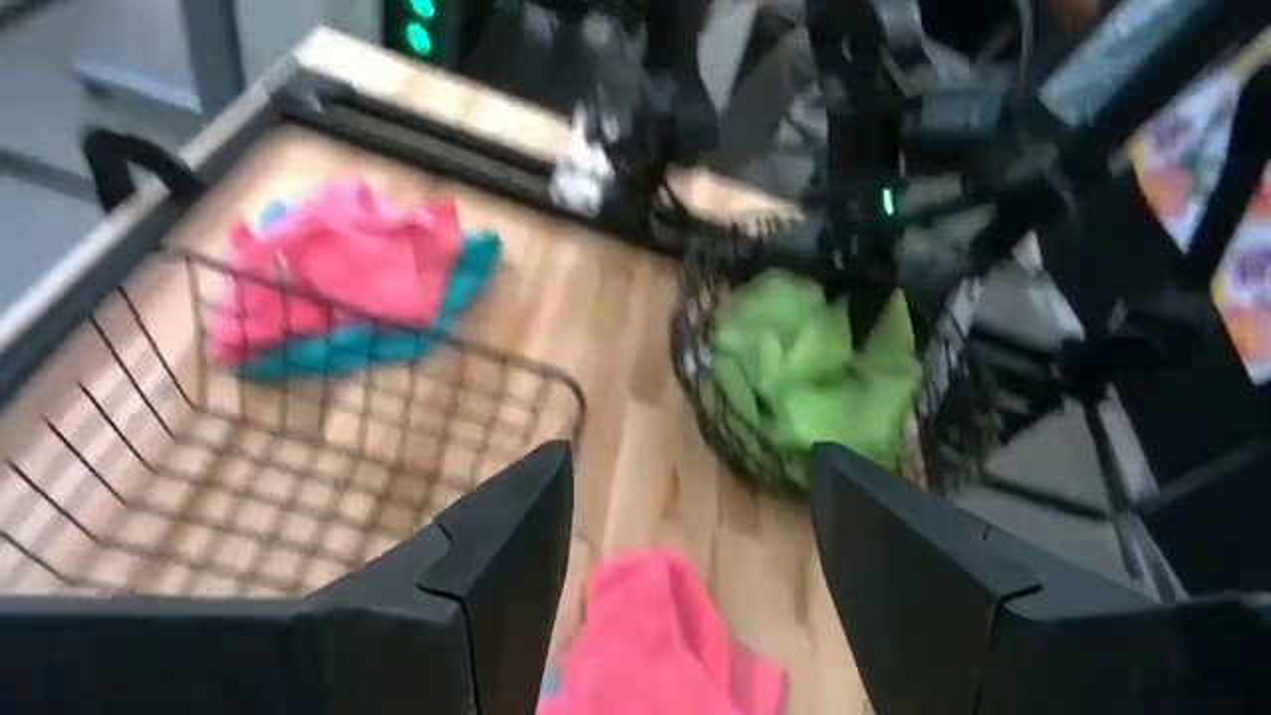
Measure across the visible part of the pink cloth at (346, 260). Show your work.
Actual size ≈ 19.1 cm
Opposite edges: (229, 285), (460, 237)
Size in pixels = √((460 - 229)² + (285 - 237)²) = 236 px
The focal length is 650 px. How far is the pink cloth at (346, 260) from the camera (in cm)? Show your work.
Distance = focal length × actual size / size in pixels = 650 × 19.1 / 236 = 52.6 cm
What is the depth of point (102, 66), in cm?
176.3
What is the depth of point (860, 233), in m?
0.48
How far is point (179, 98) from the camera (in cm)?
178.7
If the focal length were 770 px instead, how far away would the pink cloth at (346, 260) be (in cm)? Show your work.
Distance = focal length × actual size / size in pixels = 770 × 19.1 / 236 = 62.3 cm
